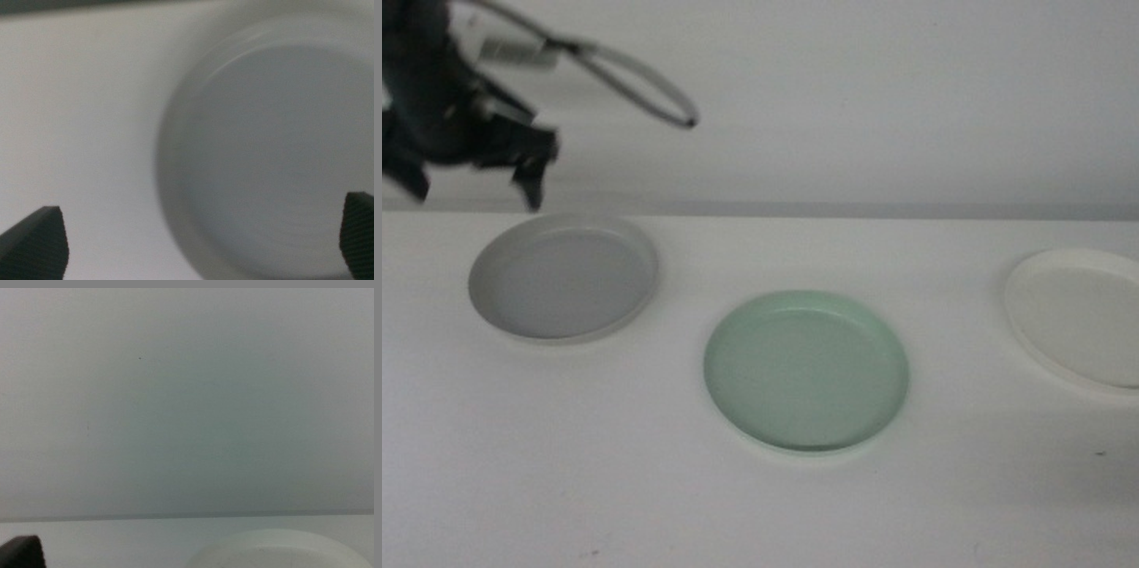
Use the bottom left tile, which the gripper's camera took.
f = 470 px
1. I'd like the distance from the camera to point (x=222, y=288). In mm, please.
About 580 millimetres from the camera.
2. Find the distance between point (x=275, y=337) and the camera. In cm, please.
The camera is 59.2 centimetres from point (x=275, y=337).
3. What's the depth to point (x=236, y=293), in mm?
Roughly 580 millimetres from the viewpoint.
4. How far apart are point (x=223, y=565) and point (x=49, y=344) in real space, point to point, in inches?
Straight line: 13.9 inches.
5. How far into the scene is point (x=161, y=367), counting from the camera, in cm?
It's 61.5 centimetres away.
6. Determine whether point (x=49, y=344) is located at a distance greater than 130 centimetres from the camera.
no
